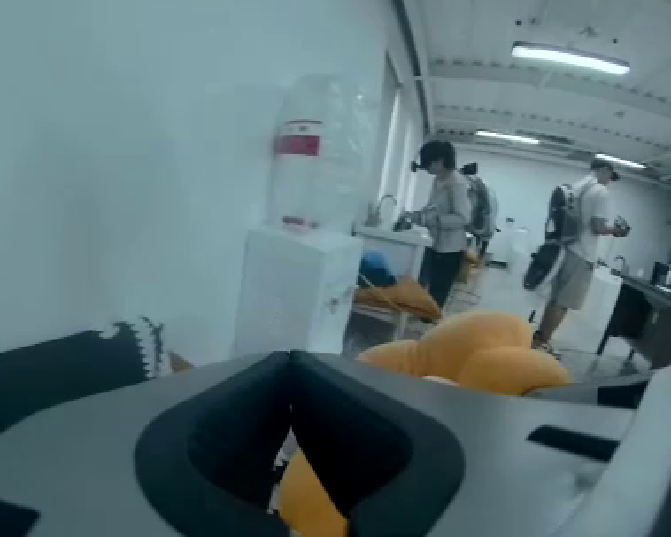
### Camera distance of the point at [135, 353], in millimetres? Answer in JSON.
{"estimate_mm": 461}

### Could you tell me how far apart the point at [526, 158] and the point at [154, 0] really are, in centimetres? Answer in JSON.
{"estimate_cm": 635.7}

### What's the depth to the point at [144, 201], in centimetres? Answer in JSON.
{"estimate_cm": 45.3}

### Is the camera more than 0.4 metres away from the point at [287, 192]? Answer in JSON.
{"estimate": true}

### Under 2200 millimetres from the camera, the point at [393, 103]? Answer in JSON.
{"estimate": false}

